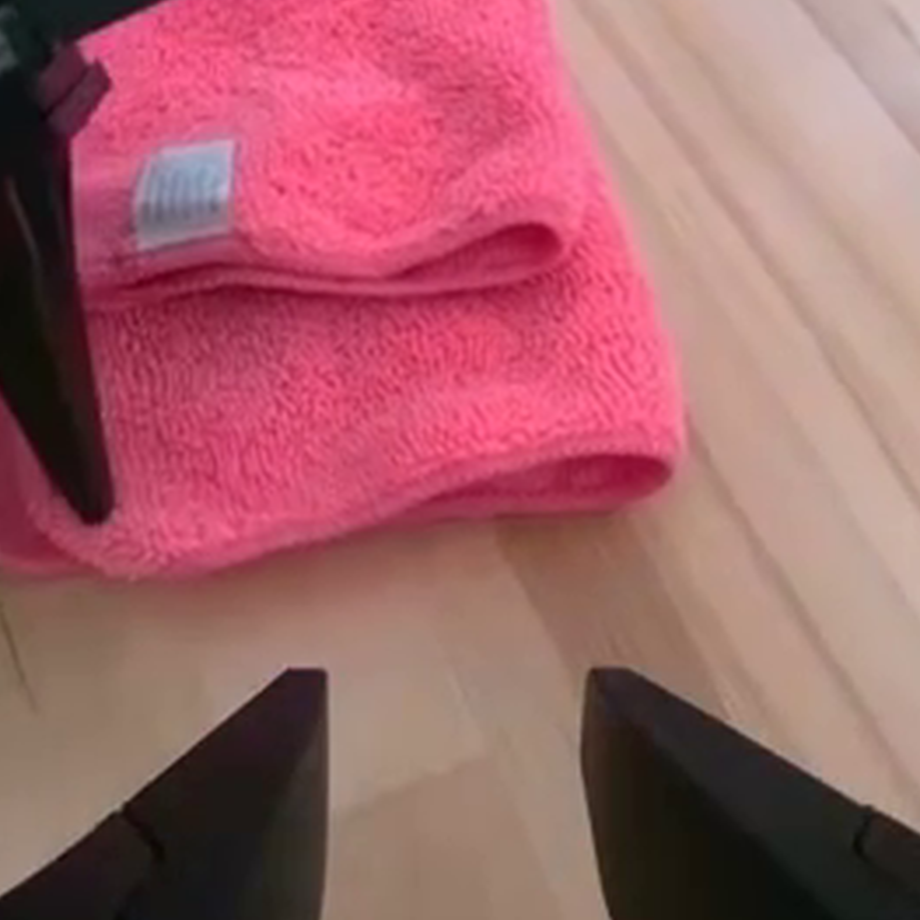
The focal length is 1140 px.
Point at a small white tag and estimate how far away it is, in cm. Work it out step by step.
Position in the image: (183, 190)
Opposite edges: (134, 195), (229, 195)
Span in the image = 229 - 134 = 95 px
Actual span ≈ 1.9 cm
Distance from the camera = focal length · actual span / span in the image = 1140 · 1.9 / 95 = 22.8 cm
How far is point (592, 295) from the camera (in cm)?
23.1
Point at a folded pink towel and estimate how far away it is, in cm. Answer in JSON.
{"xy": [309, 285], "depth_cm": 23.6}
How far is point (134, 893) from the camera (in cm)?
6.4
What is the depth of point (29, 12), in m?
0.15
